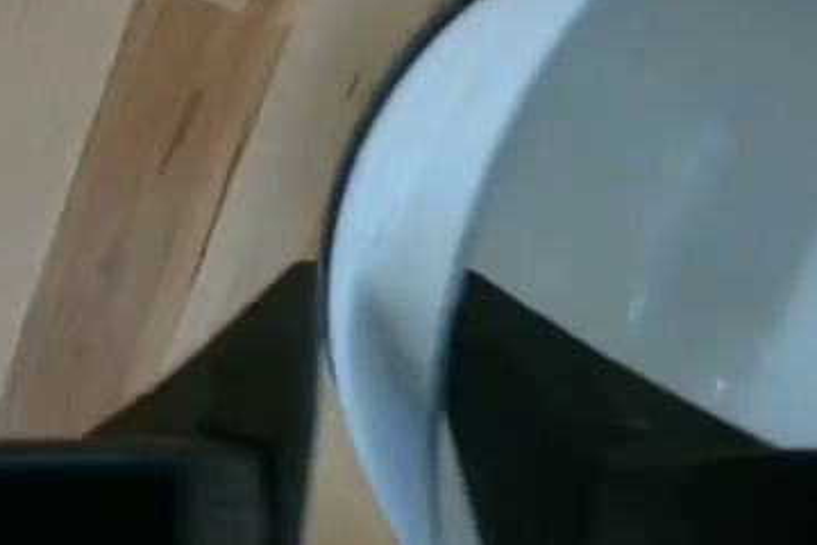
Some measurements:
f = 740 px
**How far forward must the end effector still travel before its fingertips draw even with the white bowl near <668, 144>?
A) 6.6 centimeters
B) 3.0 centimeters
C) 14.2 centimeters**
A) 6.6 centimeters

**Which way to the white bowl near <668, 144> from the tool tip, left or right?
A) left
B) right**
B) right

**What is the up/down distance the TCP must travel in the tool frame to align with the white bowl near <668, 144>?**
Up: 0.3 centimeters

